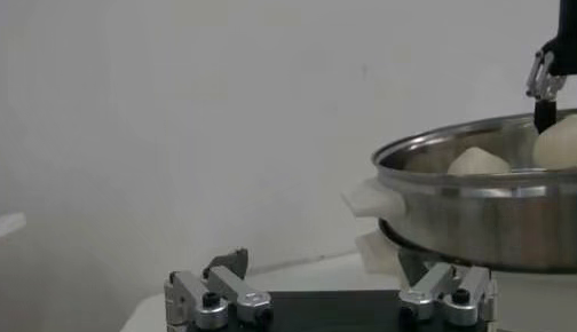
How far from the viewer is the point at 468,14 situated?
2.074 ft

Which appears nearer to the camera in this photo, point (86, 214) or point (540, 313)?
point (540, 313)

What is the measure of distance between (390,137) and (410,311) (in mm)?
545

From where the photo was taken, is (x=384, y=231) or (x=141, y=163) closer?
(x=384, y=231)

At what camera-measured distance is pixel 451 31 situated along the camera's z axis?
0.64m

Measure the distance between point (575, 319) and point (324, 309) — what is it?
8.12 inches

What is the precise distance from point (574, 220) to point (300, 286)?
44.7cm

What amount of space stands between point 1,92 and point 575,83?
98.8 cm

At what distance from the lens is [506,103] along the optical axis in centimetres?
65.9

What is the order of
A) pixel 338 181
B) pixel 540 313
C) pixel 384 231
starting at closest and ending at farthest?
pixel 540 313 → pixel 384 231 → pixel 338 181

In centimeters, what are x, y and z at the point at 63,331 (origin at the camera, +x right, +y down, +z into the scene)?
(-42.7, 31.4, 72.3)

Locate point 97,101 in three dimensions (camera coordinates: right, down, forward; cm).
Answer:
(-32.0, -10.8, 64.5)

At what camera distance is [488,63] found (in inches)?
25.46

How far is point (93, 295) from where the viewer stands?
71.1cm

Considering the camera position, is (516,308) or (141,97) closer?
(516,308)

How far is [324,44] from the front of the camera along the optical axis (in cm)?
63.6

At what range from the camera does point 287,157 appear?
67.1 centimetres

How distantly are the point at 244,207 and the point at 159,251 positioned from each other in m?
0.18

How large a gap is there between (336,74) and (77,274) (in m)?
0.59

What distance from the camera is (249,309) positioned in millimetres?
153

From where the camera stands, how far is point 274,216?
0.69 meters

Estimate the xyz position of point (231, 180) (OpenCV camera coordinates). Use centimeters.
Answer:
(-10.0, 2.6, 67.6)

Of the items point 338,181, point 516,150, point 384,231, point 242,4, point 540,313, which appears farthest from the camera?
point 338,181
